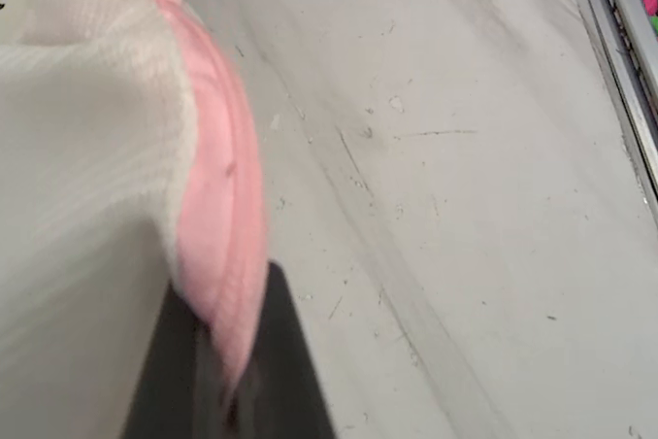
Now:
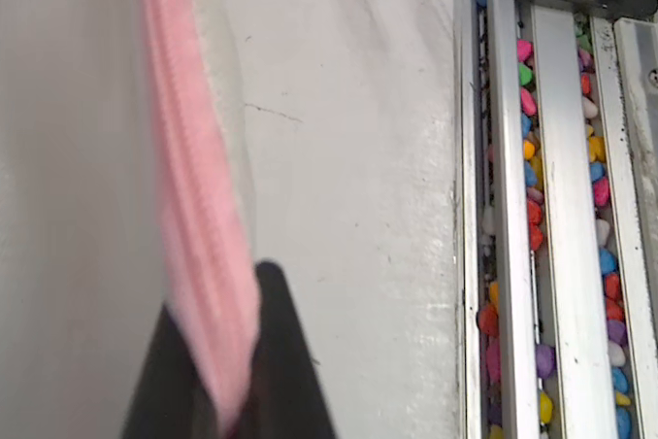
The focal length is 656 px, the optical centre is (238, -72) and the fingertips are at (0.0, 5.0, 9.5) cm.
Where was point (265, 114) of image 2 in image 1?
[443, 136]
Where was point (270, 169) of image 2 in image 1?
[459, 178]
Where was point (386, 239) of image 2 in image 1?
[578, 202]
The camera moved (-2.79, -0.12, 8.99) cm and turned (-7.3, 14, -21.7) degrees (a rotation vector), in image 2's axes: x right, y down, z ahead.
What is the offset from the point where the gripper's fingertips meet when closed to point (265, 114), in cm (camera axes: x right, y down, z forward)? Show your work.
In image 1: (443, 136)
Lens distortion: small, but non-square pixels can throw off triangulation
Estimated depth: about 29.8 cm
Right of the camera: about 1.2 cm
Down from the camera: about 7.9 cm
Offset = (right, down, depth) - fingertips = (1.2, 7.9, 29.8) - (0.0, 5.0, 9.5) = (1.2, 2.9, 20.3) cm
Between the fingers? no
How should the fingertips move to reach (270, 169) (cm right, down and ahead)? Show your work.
In image 1: (459, 178)
Lens distortion: small, but non-square pixels can throw off triangulation
Estimated depth: about 28.7 cm
Right of the camera: about 1.4 cm
Down from the camera: about 9.9 cm
Offset = (right, down, depth) - fingertips = (1.4, 9.9, 28.7) - (0.0, 5.0, 9.5) = (1.4, 4.9, 19.2) cm
Between the fingers? no
